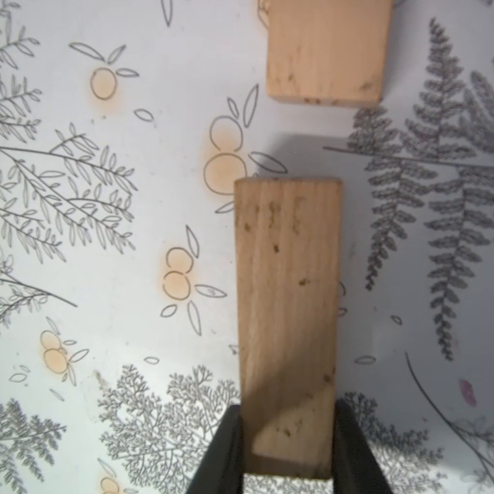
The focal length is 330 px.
to reach the tan block at (287, 306) the gripper should move how much each direction in its frame
Answer in a sentence.
Answer: 0.0 cm right, 3.9 cm up and 0.1 cm forward to get there.
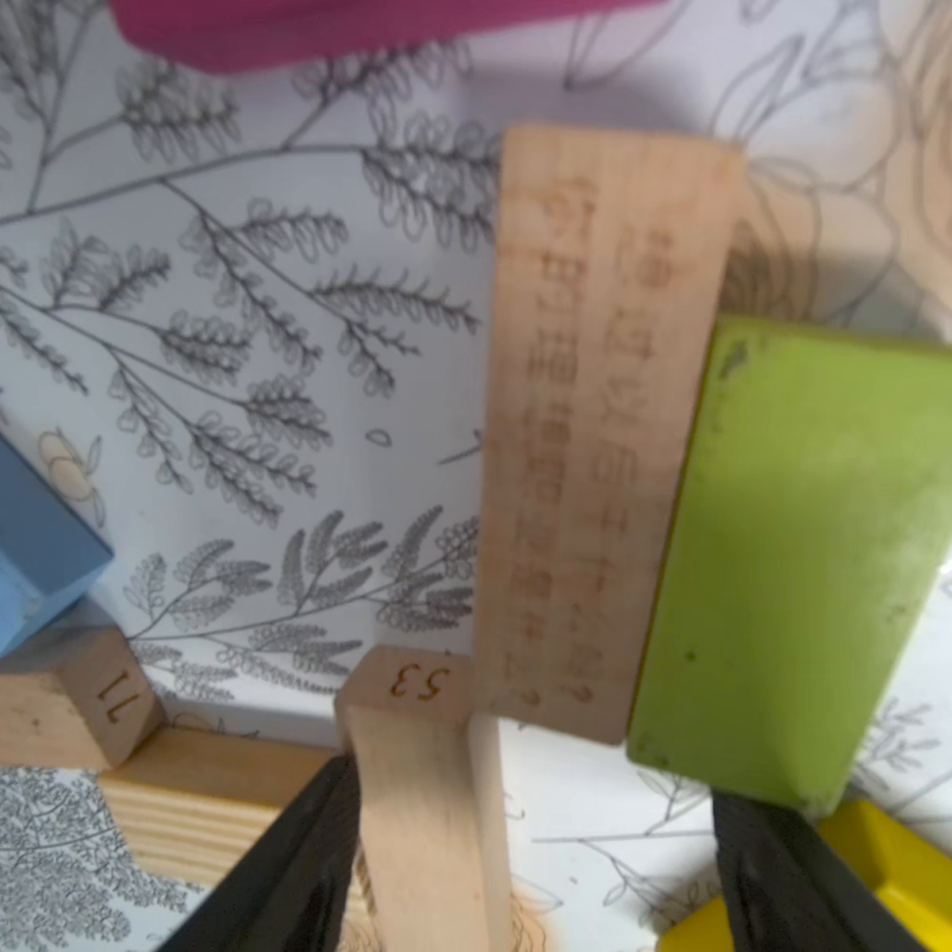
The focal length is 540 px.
to reach the green block at (806, 560) the gripper should move how much each direction in its frame
Answer in a sentence.
Answer: 3.2 cm right, 5.1 cm up and 1.1 cm back to get there.
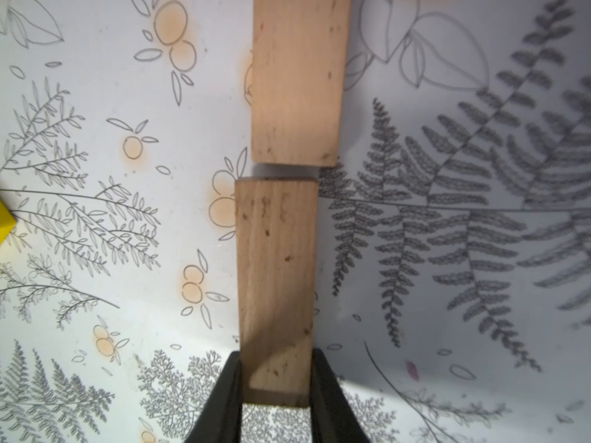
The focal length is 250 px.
to reach the tan wood block at (275, 288) the gripper should move how much each direction in its frame
Answer in a sentence.
Answer: 0.0 cm right, 3.5 cm up and 0.0 cm forward to get there.
